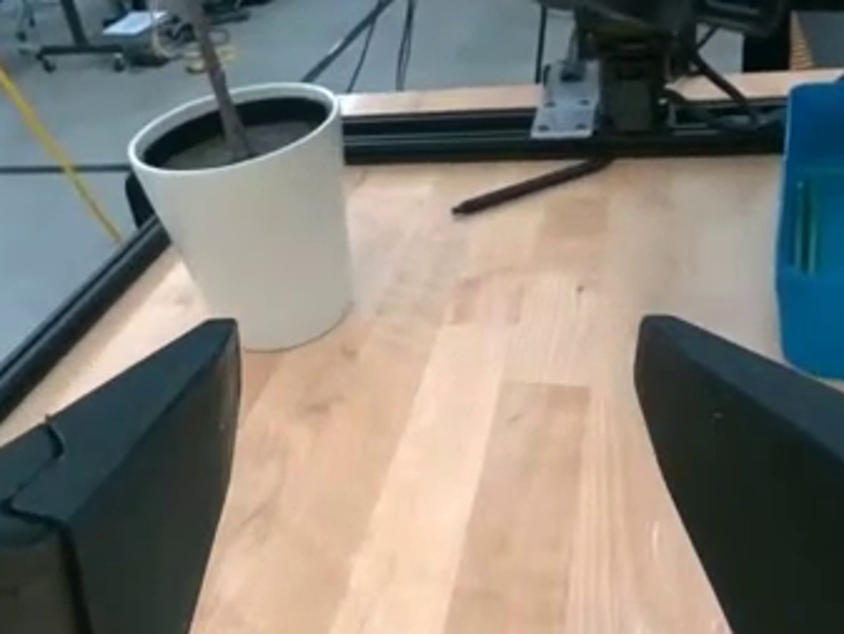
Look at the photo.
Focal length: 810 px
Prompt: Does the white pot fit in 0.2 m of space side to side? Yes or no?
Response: Yes.

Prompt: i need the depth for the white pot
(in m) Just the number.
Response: 0.456

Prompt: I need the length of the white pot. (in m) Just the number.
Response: 0.174

